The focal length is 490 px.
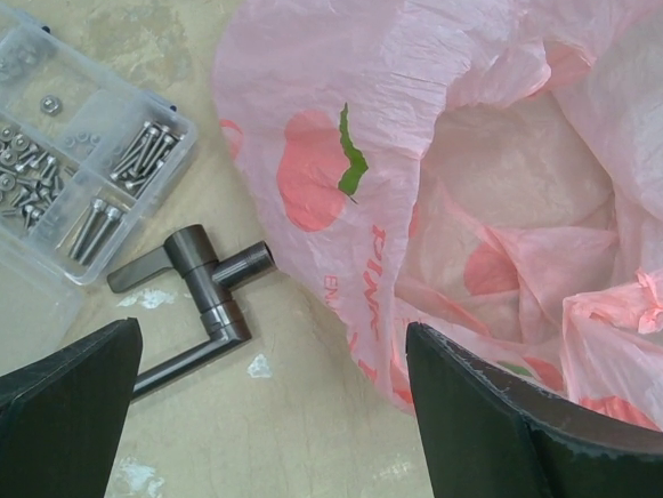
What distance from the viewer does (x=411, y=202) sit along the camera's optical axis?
0.205 meters

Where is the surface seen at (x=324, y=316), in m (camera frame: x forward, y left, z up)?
(0.355, 0.006, -0.049)

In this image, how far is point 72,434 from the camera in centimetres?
9.8

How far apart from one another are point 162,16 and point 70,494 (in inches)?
15.12

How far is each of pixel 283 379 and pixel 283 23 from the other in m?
0.229

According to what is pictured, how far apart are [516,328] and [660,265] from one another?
96 millimetres

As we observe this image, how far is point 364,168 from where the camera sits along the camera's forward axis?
0.720 feet

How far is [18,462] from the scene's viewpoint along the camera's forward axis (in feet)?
0.256

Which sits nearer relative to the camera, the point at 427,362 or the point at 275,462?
the point at 427,362

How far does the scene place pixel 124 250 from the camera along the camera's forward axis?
0.350 m

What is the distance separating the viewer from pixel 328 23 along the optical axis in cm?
23.3

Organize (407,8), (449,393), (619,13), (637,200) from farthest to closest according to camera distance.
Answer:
(637,200), (619,13), (407,8), (449,393)

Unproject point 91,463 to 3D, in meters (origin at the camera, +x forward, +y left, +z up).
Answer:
(0.108, 0.055, -0.049)

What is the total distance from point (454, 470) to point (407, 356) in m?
0.043

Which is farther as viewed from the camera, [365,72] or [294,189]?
[294,189]

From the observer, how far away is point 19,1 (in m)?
0.380

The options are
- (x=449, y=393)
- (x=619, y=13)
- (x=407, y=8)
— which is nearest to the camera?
(x=449, y=393)

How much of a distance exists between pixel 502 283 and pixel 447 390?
10.75 inches

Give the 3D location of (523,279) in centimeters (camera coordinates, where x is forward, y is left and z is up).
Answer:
(35.6, -13.5, -2.1)

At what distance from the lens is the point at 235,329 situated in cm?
32.3

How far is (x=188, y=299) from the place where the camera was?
34.8 cm

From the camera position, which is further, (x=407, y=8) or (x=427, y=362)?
(x=407, y=8)

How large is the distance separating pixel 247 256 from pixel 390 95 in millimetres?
169
